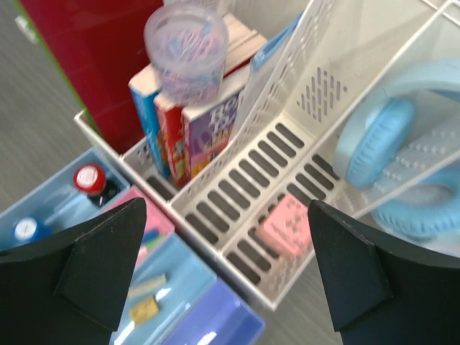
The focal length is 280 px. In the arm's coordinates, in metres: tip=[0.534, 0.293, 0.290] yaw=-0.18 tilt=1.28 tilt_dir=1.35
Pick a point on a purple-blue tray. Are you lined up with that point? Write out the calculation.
Purple-blue tray: pixel (221, 319)
Spot straight below the gripper: (199, 259)
Offset right in the picture: about 0.031 m
Offset up in the picture: about -0.076 m
Picture right, in the arm's axes = (cos(yaw), sin(yaw)) = (cos(-0.18), sin(-0.18)) = (0.984, -0.179)
Picture up, in the arm's axes = (-sin(yaw), cos(yaw)) = (0.179, 0.984)
Move = offset right * picture right + offset up * picture up = 0.031 * (0.984, -0.179) + (-0.076) * (0.179, 0.984) = (0.017, -0.080) m
Goal = tip + move = (0.534, 0.293) + (0.017, -0.080) = (0.551, 0.213) m
Length of the move = sqrt(0.017^2 + (-0.080)^2) = 0.082 m
Lined up (within 0.02 m)? 0.082 >= 0.02, so no
